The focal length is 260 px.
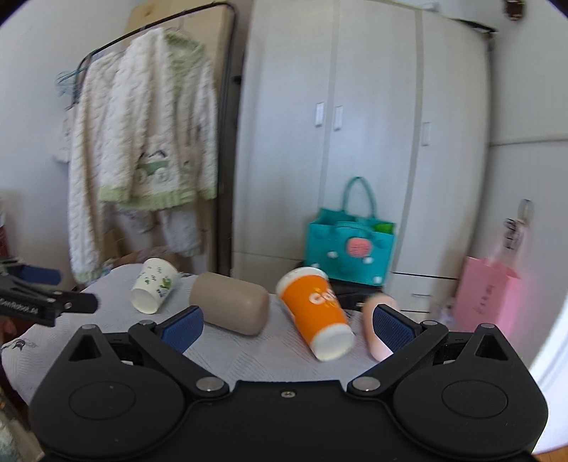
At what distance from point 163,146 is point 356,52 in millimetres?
800

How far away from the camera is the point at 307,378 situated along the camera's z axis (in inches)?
12.08

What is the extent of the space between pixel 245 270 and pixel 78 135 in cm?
91.1

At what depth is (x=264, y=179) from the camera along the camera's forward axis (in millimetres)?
1025

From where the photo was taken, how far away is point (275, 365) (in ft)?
1.055

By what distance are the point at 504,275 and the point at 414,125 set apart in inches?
25.34

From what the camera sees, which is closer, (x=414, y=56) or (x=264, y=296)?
(x=264, y=296)

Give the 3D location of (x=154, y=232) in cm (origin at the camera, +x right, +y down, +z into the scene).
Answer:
(-73.3, -8.9, 135.0)

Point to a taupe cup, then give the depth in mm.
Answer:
(230, 302), 352 mm

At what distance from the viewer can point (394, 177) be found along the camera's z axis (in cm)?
94.7

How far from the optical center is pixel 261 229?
1094 millimetres

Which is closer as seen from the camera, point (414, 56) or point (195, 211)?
point (414, 56)

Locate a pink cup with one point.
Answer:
(376, 347)

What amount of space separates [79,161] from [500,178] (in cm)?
161.4

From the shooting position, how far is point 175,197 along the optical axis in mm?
795

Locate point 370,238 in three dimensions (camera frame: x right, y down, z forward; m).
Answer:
(0.273, -0.031, 0.822)

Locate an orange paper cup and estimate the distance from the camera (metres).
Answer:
(316,309), 0.352 metres

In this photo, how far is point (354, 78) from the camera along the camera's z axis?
840 millimetres

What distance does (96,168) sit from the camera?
2.569ft

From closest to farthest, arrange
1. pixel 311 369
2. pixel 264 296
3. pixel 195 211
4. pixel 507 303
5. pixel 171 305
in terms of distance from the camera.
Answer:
pixel 311 369 < pixel 264 296 < pixel 171 305 < pixel 507 303 < pixel 195 211
